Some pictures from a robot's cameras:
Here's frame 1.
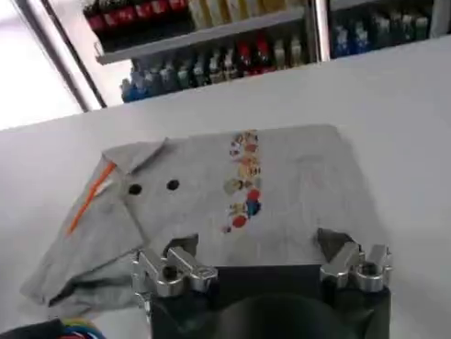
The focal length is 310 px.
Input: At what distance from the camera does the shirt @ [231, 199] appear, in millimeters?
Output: Roughly 314 mm.
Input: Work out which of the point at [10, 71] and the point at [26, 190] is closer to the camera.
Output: The point at [26, 190].
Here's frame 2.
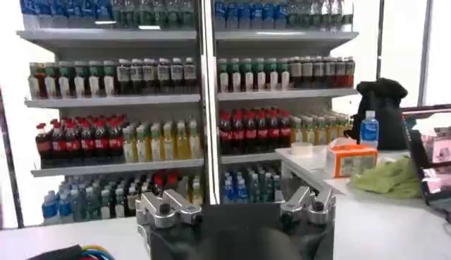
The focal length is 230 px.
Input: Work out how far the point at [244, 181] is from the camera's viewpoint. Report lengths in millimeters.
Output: Roughly 1417 mm.
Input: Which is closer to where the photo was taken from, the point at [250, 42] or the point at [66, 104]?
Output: The point at [66, 104].
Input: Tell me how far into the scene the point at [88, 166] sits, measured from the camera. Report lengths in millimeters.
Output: Roughly 1214 mm.
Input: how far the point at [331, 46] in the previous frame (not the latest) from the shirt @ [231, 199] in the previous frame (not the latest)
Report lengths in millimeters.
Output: Roughly 1035 mm.
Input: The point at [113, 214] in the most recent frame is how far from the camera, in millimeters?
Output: Roughly 1297 mm.
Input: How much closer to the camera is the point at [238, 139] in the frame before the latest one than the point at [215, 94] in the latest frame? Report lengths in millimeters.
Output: 791 mm.
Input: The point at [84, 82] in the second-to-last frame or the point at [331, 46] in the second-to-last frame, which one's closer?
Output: The point at [331, 46] in the second-to-last frame.
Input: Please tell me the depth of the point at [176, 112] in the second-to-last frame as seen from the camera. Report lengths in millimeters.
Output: Roughly 524 mm.
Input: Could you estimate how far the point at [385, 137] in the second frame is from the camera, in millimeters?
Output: Roughly 1098 mm.
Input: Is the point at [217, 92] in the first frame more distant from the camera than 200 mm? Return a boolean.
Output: True
